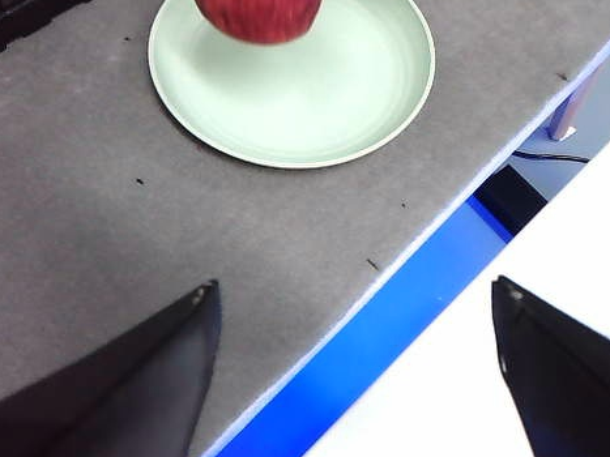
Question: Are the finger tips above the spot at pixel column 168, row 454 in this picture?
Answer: yes

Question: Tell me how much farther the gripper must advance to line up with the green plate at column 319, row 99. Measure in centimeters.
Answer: 29.9

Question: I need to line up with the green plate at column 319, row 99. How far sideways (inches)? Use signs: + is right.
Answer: -1.1

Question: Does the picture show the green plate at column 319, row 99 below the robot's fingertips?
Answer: no

